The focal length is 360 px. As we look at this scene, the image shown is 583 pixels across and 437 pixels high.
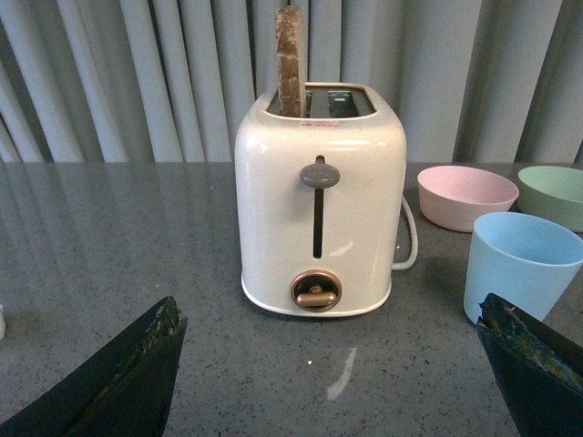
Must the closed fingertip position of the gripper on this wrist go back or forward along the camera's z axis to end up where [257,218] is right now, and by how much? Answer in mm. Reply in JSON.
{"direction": "forward", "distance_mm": 160}

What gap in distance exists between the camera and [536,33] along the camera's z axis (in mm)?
523

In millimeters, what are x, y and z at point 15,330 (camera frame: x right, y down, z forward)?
(-231, 89, 301)

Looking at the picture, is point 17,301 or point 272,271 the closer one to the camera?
point 272,271

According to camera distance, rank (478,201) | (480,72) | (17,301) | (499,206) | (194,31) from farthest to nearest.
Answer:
1. (480,72)
2. (194,31)
3. (478,201)
4. (499,206)
5. (17,301)

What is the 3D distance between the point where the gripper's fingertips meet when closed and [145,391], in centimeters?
4.9

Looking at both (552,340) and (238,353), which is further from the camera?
(238,353)

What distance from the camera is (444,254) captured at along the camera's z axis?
0.39 meters

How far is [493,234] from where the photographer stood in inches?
12.08

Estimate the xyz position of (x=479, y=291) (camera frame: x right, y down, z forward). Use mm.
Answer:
(145, 52, 277)

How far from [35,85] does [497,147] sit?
0.78m

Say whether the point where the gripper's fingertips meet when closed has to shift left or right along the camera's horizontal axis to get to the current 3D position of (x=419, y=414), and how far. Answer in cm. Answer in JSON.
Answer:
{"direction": "right", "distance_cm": 7.4}

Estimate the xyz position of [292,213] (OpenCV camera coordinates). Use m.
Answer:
(0.001, -0.007, 0.251)

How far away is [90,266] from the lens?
38.0cm

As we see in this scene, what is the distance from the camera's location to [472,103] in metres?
0.62

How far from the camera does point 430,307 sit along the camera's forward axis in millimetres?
320

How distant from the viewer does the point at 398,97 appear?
0.62 m

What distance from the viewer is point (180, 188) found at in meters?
0.55

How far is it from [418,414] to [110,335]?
0.24 meters

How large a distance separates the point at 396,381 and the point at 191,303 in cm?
18.3

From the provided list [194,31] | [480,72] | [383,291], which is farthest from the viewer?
[480,72]

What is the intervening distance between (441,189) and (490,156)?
0.22 m

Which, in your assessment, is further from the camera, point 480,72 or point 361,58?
point 480,72

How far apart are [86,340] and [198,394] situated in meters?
0.11

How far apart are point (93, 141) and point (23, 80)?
0.450 feet

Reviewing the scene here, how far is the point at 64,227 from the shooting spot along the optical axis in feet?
1.48

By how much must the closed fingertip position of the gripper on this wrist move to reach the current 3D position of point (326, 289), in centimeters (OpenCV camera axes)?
(1.8, 2.8, 17.2)
